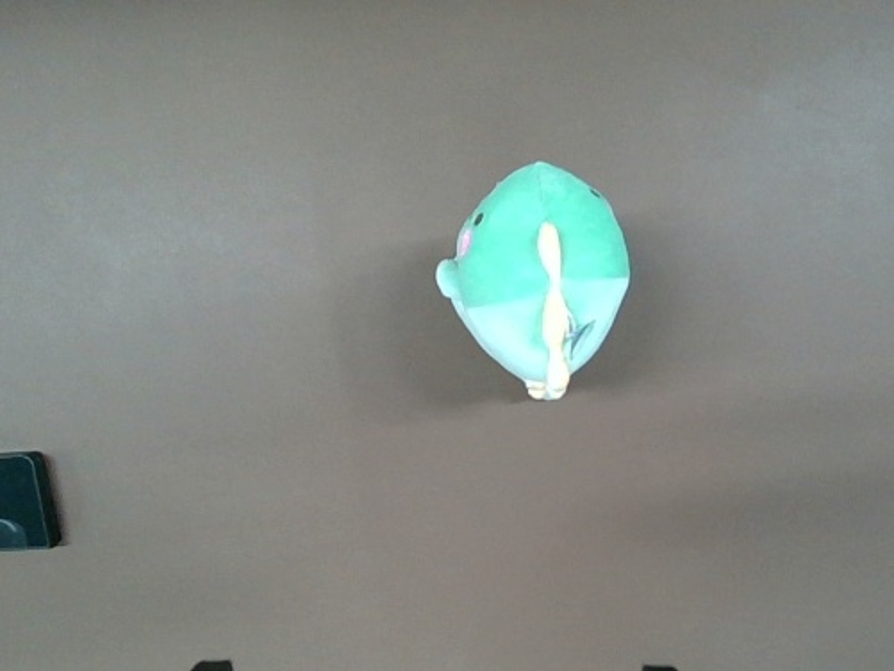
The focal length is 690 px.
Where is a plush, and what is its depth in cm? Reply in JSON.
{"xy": [534, 281], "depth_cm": 38.2}
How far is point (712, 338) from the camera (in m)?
0.57
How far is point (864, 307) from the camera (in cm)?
56.3
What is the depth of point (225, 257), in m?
0.56
